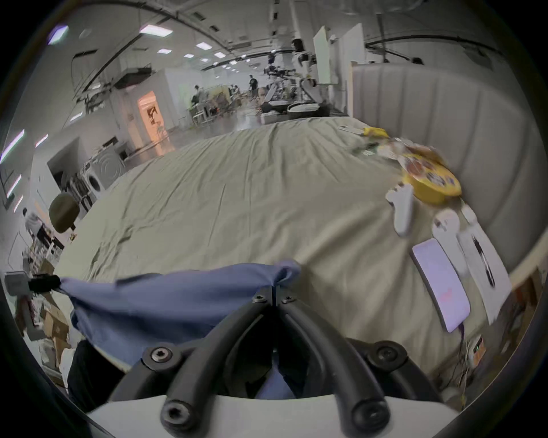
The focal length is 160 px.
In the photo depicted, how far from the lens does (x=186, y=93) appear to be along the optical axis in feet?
15.534

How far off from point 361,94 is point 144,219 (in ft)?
3.681

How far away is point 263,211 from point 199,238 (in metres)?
0.144

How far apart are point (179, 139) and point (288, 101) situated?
10.876 feet

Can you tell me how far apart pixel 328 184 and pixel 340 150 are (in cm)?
21.3

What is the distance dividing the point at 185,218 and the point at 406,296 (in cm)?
47.1

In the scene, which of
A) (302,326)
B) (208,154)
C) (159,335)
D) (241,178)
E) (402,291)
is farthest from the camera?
(208,154)

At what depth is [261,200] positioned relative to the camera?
36.0cm

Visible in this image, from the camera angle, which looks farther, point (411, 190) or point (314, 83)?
point (314, 83)

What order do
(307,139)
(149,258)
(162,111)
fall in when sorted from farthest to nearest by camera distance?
(162,111)
(307,139)
(149,258)

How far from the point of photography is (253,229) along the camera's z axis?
11.99 inches

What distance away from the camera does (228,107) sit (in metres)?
5.082

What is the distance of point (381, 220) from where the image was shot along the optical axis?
0.271 meters

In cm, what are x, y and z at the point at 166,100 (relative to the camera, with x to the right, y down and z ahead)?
(-443.6, -489.4, 447.8)

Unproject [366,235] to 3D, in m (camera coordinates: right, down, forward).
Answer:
(0.161, 0.029, 0.254)

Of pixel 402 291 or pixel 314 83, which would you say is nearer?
pixel 402 291

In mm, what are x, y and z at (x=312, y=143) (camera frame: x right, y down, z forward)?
(142, -285, 555)

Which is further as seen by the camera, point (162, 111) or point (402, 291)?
point (162, 111)

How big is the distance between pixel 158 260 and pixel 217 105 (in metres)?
6.670

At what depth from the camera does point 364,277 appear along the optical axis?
204 mm

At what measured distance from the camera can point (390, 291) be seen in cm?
17.9

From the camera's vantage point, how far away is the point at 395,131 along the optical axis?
477 mm

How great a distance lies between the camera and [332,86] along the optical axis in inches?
106.99
